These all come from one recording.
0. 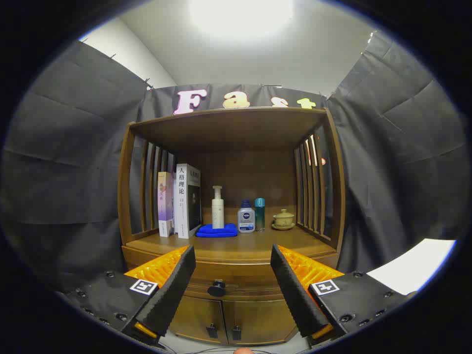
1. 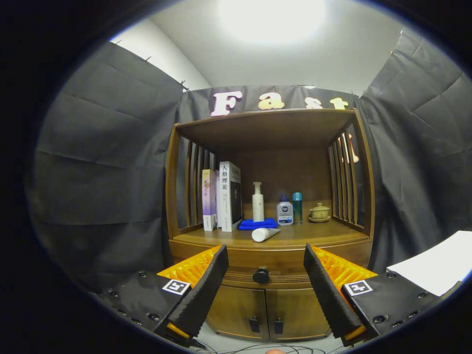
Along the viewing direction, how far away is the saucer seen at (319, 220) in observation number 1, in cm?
53.7 cm
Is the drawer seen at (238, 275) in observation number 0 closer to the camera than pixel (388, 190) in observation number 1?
yes
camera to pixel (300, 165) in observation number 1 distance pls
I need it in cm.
68.4 cm
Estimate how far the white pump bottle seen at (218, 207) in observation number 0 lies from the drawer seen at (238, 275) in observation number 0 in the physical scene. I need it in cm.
30.5 cm
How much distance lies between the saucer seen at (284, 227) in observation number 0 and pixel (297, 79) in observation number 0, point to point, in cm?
292.0 cm
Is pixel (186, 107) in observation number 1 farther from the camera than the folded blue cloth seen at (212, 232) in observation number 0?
yes
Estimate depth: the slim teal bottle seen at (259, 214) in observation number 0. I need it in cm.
56.3 cm
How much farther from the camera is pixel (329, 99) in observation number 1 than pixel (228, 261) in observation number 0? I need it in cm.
96.8 cm
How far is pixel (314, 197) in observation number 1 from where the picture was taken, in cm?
64.1 cm
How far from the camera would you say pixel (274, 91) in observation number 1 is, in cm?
144.5 cm
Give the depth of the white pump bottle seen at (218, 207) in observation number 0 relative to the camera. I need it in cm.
56.2 cm
